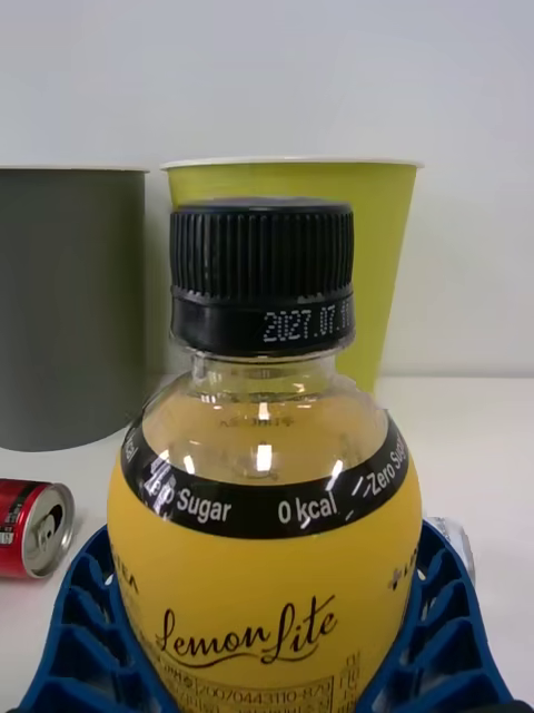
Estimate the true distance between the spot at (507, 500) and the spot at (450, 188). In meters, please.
roughly 0.299 meters
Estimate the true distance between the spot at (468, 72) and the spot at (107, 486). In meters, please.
roughly 0.479 meters
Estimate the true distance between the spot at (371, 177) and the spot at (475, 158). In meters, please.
roughly 0.220 meters
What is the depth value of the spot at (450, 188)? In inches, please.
The camera is 17.2 inches from the spot at (450, 188).
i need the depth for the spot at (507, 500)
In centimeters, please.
I'd say 31.8 centimeters.
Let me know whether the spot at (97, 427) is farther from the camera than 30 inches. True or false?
false
